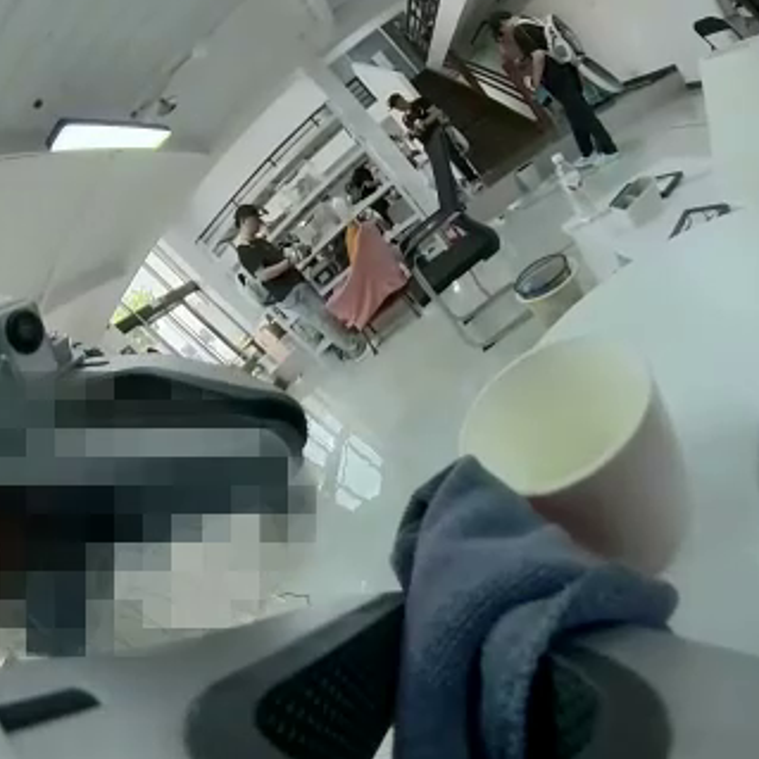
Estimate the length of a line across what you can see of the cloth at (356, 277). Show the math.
Physical size ~ 69.2 cm
Edges: (328, 306), (389, 245)
Size in pixels = sqrt((389 - 328)**2 + (306 - 245)**2) = 86 px
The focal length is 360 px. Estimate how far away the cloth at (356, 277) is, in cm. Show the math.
Depth = focal length * physical size / size in pixels = 360 * 69.2 / 86 = 289.7 cm
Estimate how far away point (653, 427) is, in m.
0.107
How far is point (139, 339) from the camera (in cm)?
482.1
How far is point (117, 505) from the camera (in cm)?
8.2
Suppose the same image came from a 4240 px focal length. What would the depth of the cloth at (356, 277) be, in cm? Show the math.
Depth = focal length * physical size / size in pixels = 4240 * 69.2 / 86 = 3411.7 cm
